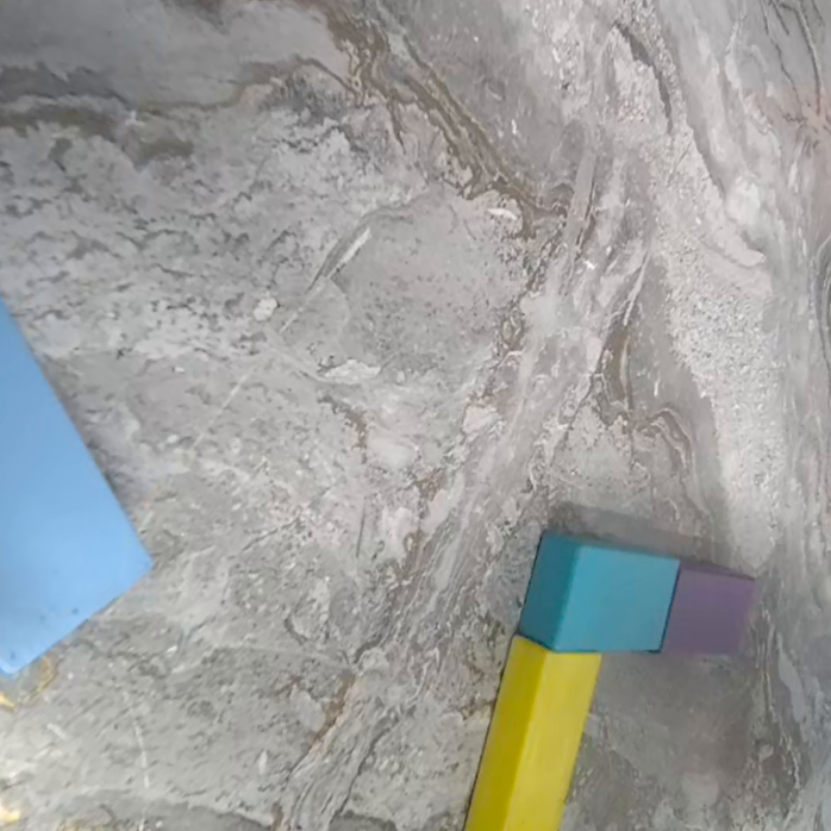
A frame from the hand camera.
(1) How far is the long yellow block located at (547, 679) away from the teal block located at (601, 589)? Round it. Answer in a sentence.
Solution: It's about 0.03 meters.
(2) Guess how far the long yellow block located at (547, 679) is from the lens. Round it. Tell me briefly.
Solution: 0.23 meters.
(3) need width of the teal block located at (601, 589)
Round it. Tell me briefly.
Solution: roughly 0.03 meters
